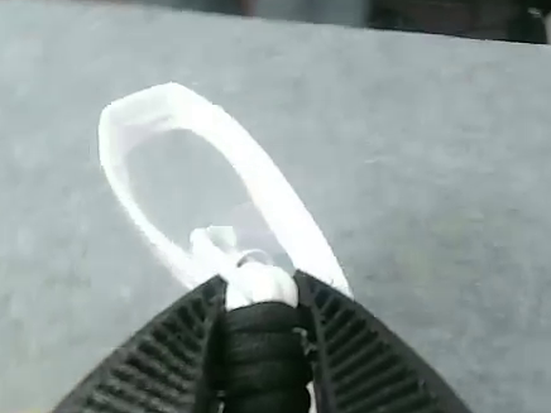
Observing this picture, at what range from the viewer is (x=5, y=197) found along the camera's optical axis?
426 millimetres

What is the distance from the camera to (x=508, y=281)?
350mm

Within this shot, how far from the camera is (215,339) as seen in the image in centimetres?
11.3

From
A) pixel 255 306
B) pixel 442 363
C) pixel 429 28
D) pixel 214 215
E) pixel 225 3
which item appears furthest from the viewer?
pixel 429 28

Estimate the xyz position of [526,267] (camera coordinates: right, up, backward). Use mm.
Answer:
(157, -38, -354)

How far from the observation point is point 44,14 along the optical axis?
1.690 feet

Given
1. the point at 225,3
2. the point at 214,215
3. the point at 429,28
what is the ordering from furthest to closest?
the point at 429,28, the point at 225,3, the point at 214,215

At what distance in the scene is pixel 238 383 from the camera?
111 mm

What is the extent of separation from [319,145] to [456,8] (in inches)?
40.77

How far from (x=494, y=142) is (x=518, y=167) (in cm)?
2.5

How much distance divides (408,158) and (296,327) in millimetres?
301

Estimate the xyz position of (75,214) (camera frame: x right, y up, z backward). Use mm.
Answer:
(-140, -5, -412)

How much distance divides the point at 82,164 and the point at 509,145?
0.309 metres

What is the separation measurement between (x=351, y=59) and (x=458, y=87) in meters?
0.085

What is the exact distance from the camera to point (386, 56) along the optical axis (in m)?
0.449

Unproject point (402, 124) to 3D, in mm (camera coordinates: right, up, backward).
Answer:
(93, 60, -415)

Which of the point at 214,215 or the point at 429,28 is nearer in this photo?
the point at 214,215

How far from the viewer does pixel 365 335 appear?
0.353ft

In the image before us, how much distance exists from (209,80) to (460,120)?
19.7cm

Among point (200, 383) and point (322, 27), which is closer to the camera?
point (200, 383)

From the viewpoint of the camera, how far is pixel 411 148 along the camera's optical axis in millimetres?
405

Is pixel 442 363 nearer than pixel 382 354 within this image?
No

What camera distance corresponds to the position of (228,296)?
0.415 ft
